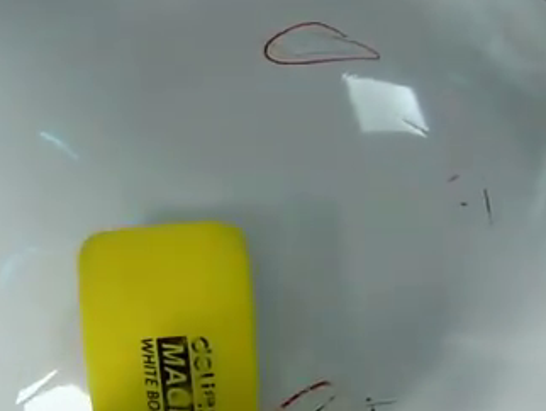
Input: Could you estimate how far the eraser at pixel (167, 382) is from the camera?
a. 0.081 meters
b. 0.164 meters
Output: a. 0.081 meters
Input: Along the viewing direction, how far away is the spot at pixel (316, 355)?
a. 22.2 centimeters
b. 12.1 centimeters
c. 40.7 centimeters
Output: b. 12.1 centimeters
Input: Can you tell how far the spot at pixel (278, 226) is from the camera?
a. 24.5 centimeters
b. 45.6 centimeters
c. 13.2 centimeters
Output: c. 13.2 centimeters
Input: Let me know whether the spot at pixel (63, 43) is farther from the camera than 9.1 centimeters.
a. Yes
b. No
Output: a. Yes
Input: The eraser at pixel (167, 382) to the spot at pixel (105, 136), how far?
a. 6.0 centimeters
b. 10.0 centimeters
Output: b. 10.0 centimeters
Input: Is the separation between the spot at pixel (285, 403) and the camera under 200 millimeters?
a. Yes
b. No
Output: a. Yes
